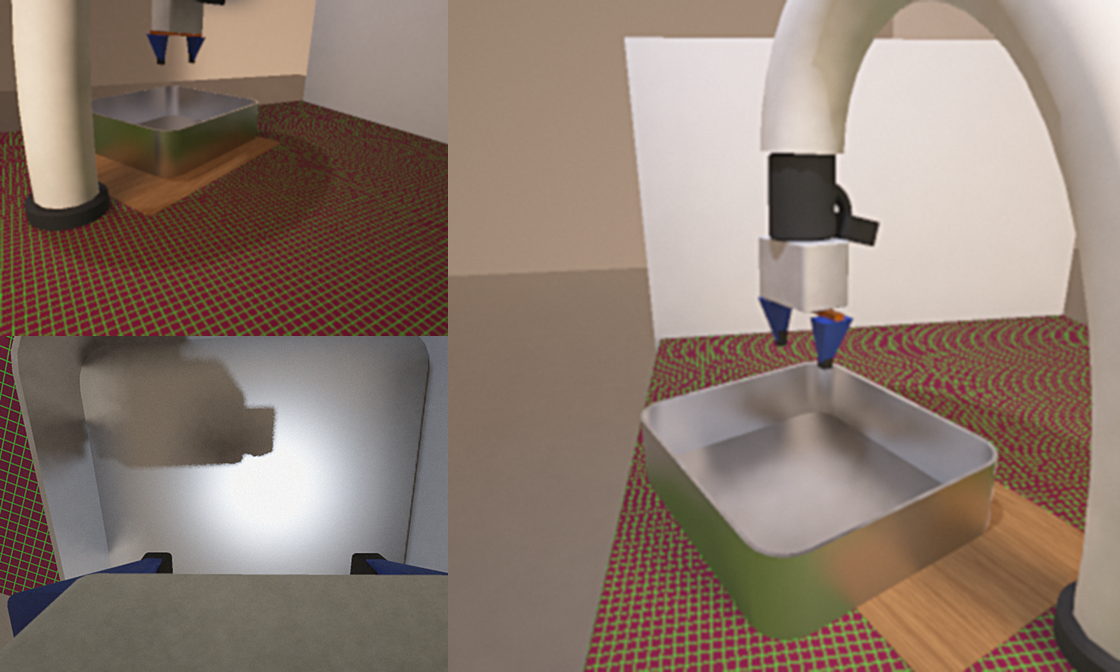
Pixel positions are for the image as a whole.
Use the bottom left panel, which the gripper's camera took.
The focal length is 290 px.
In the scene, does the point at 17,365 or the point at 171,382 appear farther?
the point at 171,382

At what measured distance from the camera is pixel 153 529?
24.6 cm

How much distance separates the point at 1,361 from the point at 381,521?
32.8 cm

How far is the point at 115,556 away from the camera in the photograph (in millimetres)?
253

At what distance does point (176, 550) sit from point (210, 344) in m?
0.17

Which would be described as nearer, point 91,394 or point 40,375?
point 40,375

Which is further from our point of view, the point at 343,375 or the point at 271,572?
the point at 271,572

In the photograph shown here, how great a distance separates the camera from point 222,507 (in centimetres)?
24.2

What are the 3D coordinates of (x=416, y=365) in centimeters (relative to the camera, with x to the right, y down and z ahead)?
(14.4, -10.3, 21.4)

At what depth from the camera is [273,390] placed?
8.57 inches

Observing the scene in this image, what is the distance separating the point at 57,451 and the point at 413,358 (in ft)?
0.85

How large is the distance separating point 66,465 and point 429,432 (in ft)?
0.87

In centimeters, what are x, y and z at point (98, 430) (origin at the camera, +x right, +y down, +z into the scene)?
(-9.9, -5.7, 22.4)

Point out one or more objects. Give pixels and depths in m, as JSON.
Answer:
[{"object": "bin", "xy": [239, 450], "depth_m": 0.229}]

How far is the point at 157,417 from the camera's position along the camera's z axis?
222 mm

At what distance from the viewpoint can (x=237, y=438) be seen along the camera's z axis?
0.744 ft

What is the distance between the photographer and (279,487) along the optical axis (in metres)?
0.24

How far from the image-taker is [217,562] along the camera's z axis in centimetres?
25.5
